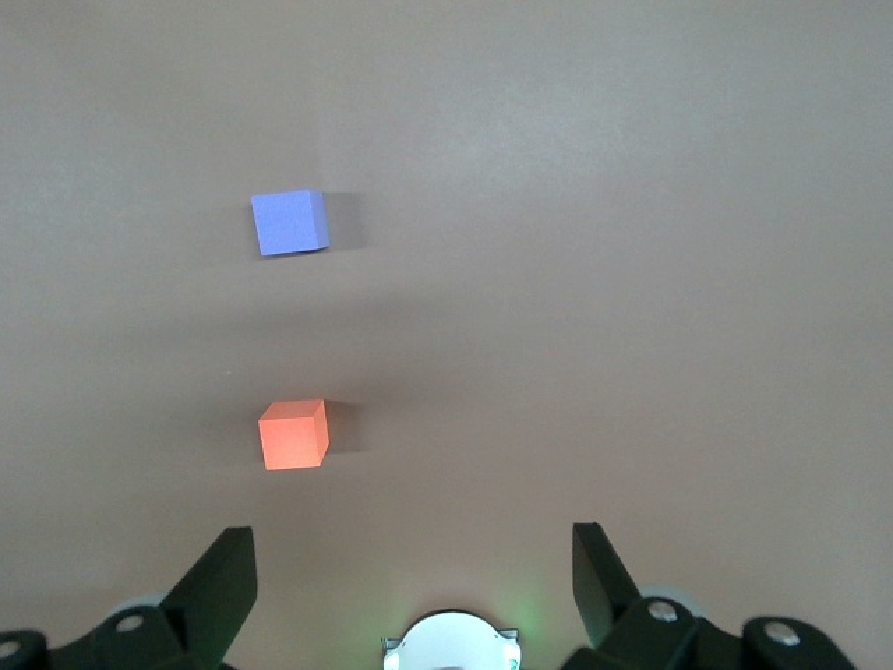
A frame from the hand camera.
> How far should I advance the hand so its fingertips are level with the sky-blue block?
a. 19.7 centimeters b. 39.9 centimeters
b
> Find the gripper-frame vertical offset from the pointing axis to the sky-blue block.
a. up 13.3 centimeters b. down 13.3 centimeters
a
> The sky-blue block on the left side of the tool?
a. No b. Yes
b
